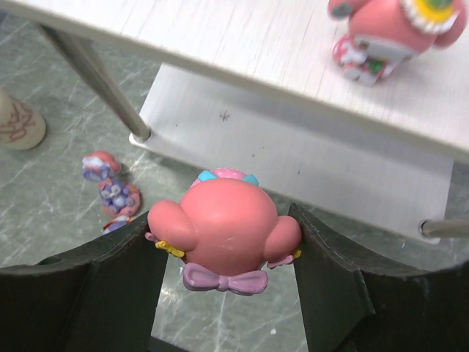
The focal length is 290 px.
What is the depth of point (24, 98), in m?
0.524
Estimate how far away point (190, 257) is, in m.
0.105
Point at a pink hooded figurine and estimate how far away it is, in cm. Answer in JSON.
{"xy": [390, 31], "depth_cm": 12.3}
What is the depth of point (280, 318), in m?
0.459
